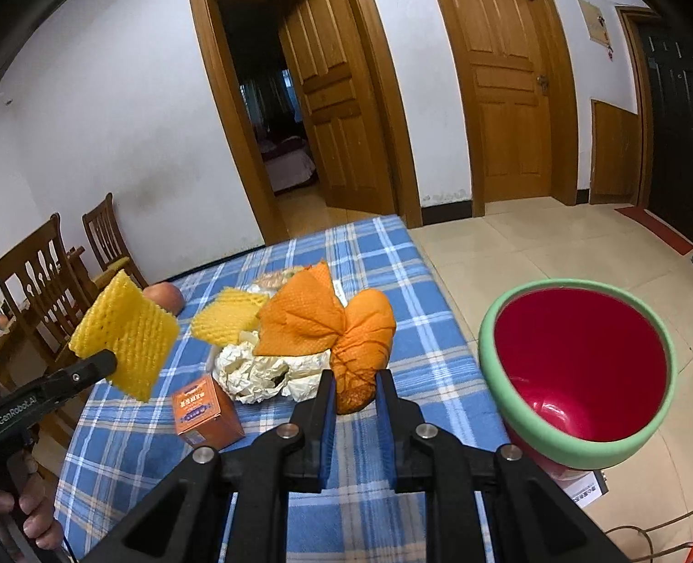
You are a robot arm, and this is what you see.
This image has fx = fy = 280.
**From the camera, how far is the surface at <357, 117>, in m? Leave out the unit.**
1.634

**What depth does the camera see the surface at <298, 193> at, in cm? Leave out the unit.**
316.5

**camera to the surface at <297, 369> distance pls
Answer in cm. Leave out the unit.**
18.5

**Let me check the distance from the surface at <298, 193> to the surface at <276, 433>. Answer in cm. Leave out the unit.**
332.1

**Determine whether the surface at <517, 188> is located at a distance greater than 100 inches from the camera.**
no

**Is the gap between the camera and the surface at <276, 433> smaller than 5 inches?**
yes

